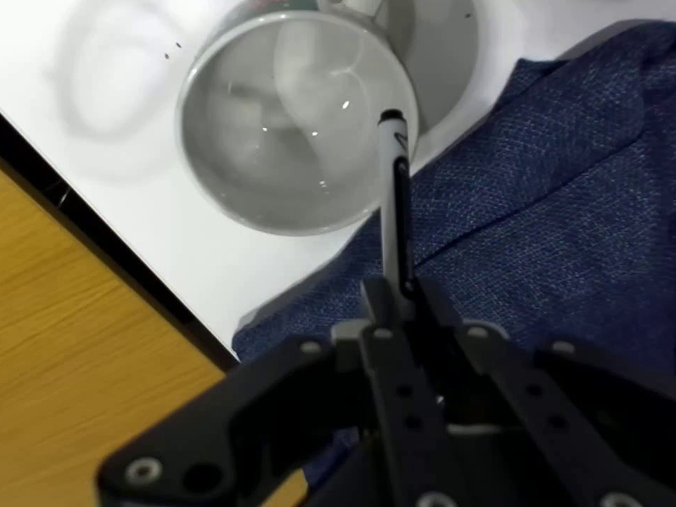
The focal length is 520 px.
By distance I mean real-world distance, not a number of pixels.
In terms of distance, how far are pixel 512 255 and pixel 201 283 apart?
0.249m

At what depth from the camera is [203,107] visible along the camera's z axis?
11.61 inches

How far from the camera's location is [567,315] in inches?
15.34

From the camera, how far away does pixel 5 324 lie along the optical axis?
0.433m

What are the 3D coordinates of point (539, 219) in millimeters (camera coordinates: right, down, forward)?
(136, -23, 360)

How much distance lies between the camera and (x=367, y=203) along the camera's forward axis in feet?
0.993

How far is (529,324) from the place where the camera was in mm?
392

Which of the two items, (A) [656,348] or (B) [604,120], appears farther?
(A) [656,348]

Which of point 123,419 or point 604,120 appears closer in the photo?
point 604,120

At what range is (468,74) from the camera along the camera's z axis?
33.7cm

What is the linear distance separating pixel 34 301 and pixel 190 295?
12.8 cm

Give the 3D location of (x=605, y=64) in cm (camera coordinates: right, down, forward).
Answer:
(15.2, -10.8, 30.6)

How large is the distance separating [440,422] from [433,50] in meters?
0.283

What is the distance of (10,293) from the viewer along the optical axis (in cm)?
41.1

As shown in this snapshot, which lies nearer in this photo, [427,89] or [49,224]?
[427,89]

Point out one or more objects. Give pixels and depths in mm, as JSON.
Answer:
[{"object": "marker", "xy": [393, 203], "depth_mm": 164}]

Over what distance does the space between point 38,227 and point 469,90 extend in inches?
12.67

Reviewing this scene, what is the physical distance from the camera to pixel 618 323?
0.392m
